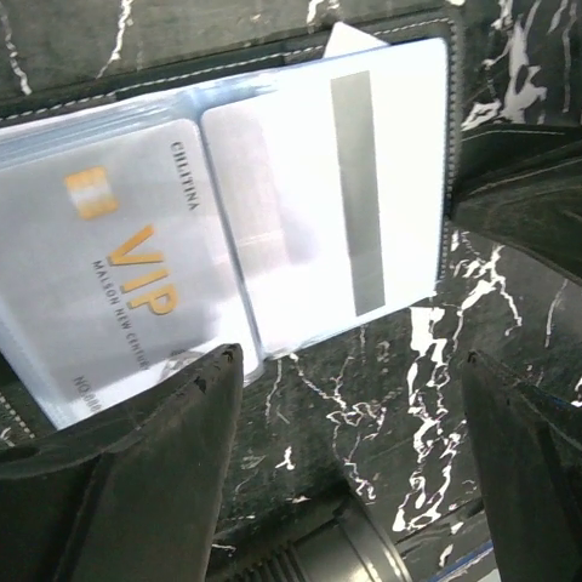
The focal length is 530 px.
- Say whether the pale VIP card at pixel (76, 237) is less than 13 centimetres from the pincer tips. Write 1 for yes and 0 for no.
- 1
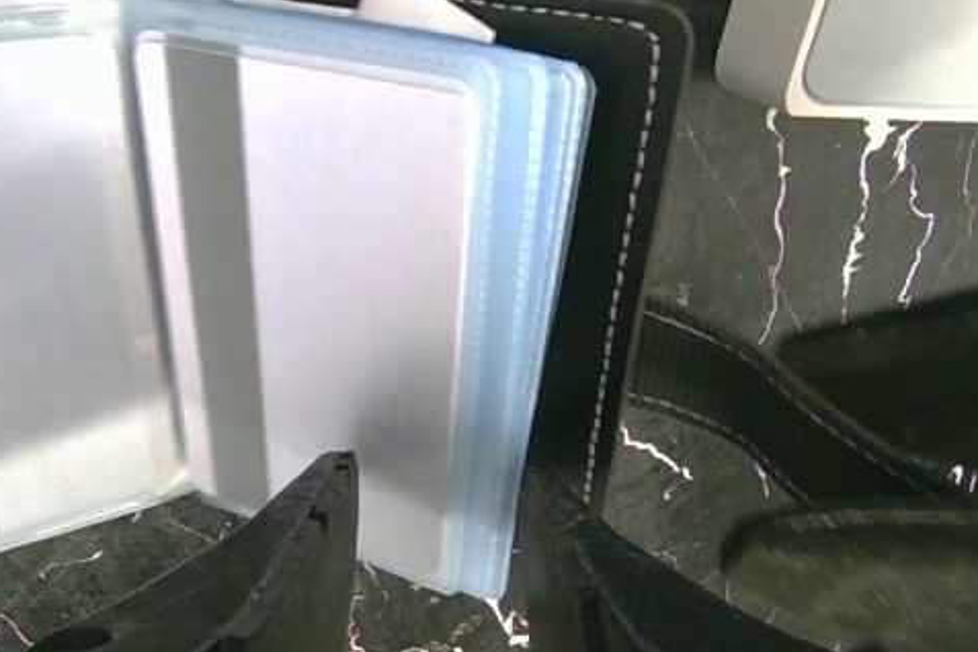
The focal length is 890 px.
- Say whether the black card holder at pixel (624, 42) is less than 3 centimetres from the pincer tips. Write 1 for yes and 0 for no.
- 0
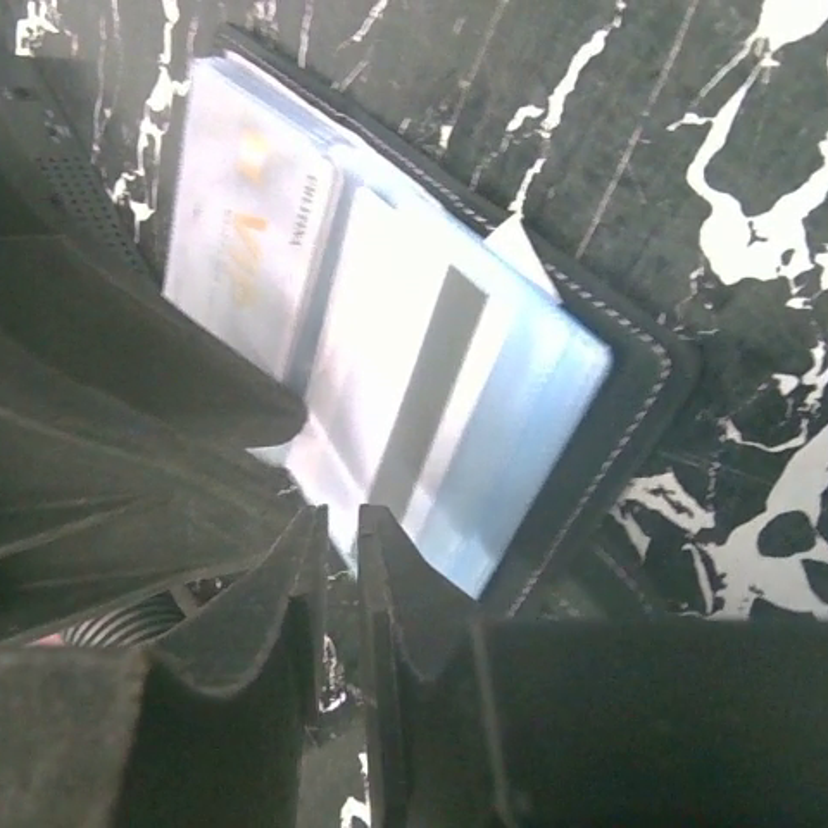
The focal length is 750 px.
- Say whether the card holder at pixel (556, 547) is less than 10 centimetres from the pincer tips. Write 1 for yes and 0 for no.
- 1
